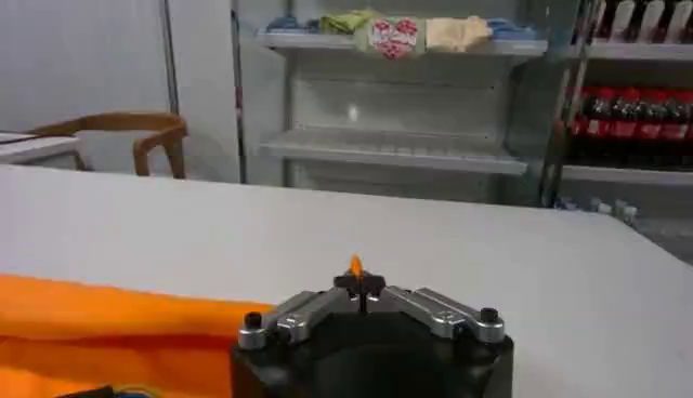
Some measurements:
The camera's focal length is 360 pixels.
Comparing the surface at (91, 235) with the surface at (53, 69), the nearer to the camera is the surface at (91, 235).
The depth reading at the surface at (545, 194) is one hundred eight centimetres.
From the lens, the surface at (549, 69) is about one hundred six centimetres away.
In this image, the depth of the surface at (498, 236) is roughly forty-eight centimetres.
